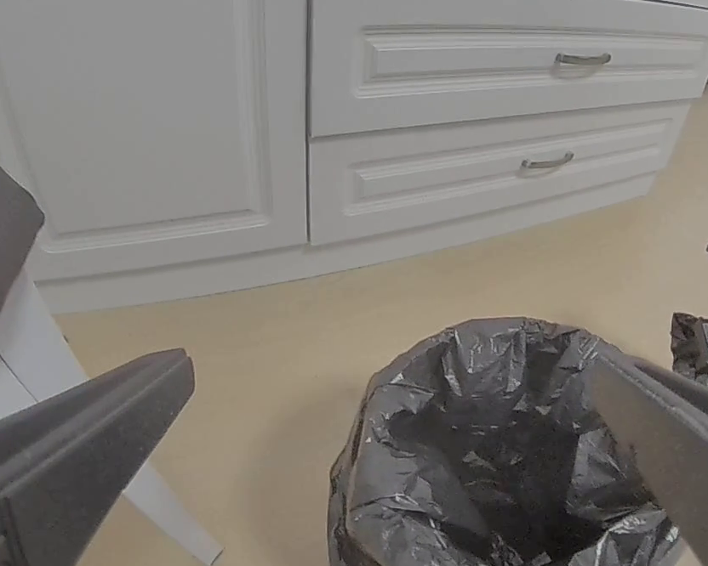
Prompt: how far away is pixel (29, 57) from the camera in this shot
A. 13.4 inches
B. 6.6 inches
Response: A.

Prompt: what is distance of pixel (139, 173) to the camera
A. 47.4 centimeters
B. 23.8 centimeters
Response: A.

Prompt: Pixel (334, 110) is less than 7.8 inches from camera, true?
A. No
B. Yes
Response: A.

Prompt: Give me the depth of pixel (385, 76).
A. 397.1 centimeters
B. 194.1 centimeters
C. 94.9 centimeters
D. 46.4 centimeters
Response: D.

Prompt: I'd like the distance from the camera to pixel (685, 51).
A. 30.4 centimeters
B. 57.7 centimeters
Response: B.

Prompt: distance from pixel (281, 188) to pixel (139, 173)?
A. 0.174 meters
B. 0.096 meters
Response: A.

